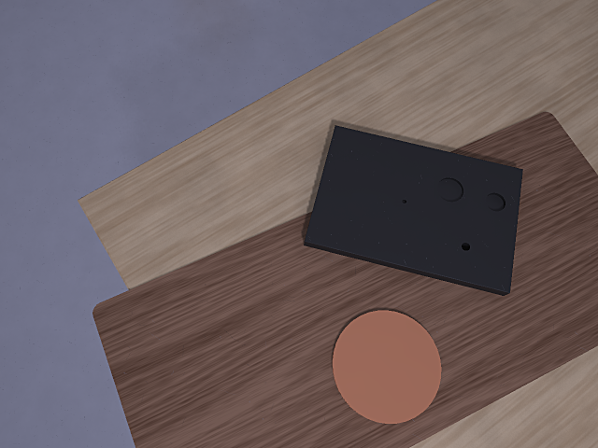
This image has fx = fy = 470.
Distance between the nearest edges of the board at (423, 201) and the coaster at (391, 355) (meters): 0.044 m
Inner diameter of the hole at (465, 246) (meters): 0.009 m
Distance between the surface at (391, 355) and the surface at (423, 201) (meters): 0.162 m
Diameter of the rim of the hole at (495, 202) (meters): 0.021 m
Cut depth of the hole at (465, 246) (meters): 0.012 m
